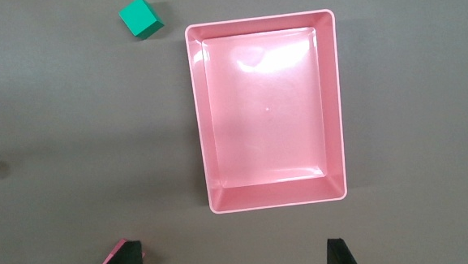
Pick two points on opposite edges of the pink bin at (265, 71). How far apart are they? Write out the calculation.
Real span ≈ 32.5 cm
Edge pixels: (258, 18), (280, 206)
Span in pixels = √((280 − 258)² + (206 − 18)²) = 189 px
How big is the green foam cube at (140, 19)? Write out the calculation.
Real span ≈ 5.4 cm
Edge pixels: (128, 28), (153, 10)
Span in pixels = √((153 − 128)² + (28 − 10)²) = 31 px
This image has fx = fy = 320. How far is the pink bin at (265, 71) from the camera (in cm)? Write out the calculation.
Depth = focal length × real span / span in pixels = 320 × 32.5 / 189 = 55.0 cm
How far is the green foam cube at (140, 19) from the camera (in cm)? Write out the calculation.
Depth = focal length × real span / span in pixels = 320 × 5.4 / 31 = 55.7 cm
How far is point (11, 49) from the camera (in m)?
0.595
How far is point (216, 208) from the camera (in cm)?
55.7
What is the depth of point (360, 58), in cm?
60.5
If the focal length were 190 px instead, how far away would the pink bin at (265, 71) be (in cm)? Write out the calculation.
Depth = focal length × real span / span in pixels = 190 × 32.5 / 189 = 32.7 cm
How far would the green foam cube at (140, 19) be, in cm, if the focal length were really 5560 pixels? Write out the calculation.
Depth = focal length × real span / span in pixels = 5560 × 5.4 / 31 = 968.5 cm
